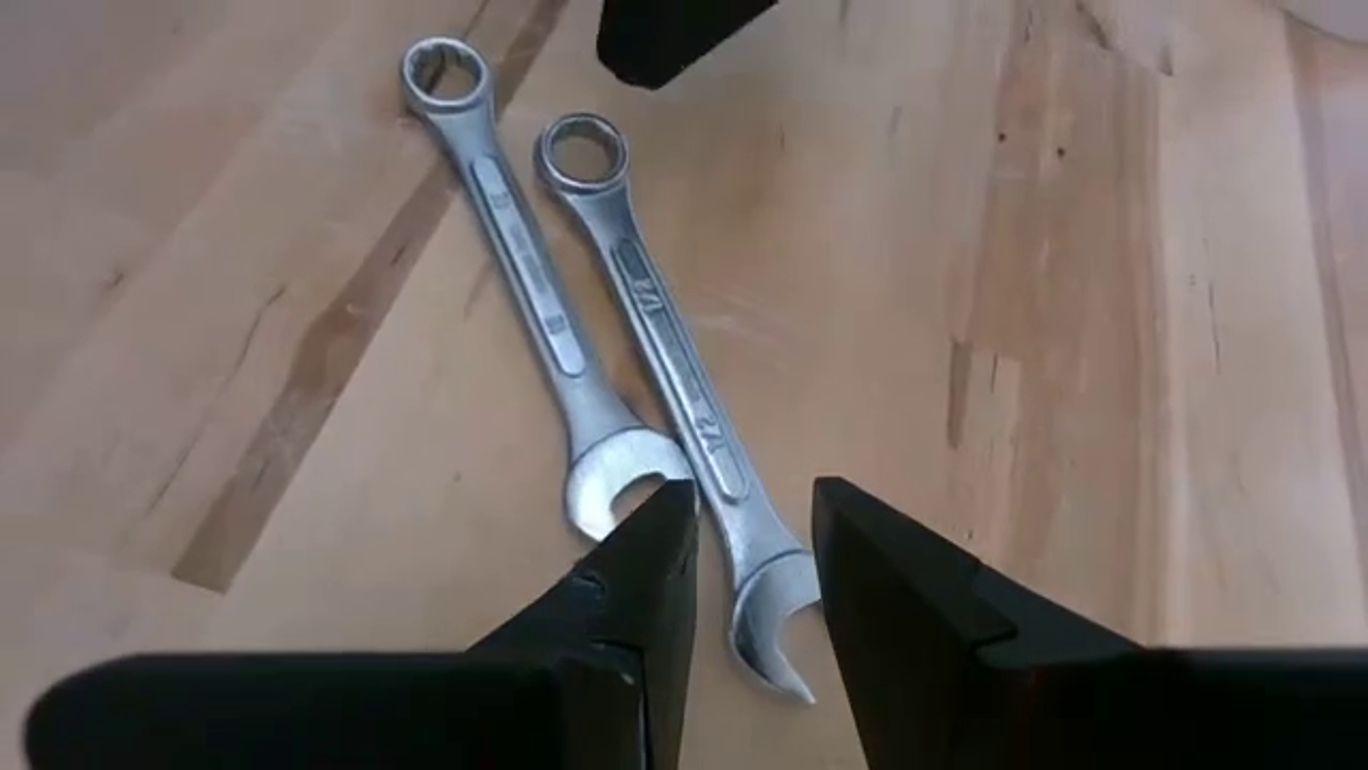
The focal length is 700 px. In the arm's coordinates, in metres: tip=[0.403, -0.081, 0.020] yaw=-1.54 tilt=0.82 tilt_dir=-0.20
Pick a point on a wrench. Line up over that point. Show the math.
Wrench: at (625, 452)
Going straight down, the gripper lands at: (716, 544)
Offset right in the picture ~ -0.019 m
Offset up in the picture ~ 0.016 m
Picture right, in the arm's axes = (cos(yaw), sin(yaw)) = (cos(-1.54), sin(-1.54)) = (0.031, -1.000)
Picture up, in the arm's axes = (-sin(yaw), cos(yaw)) = (1.000, 0.031)
Move = offset right * picture right + offset up * picture up = -0.019 * (0.031, -1.000) + 0.016 * (1.000, 0.031) = (0.015, 0.019) m
Target = tip + move = (0.403, -0.081) + (0.015, 0.019) = (0.418, -0.062) m
Distance to move = sqrt(0.015**2 + 0.019**2) = 0.024 m
Lined up already (within 0.02 m)? 0.024 >= 0.02, so no
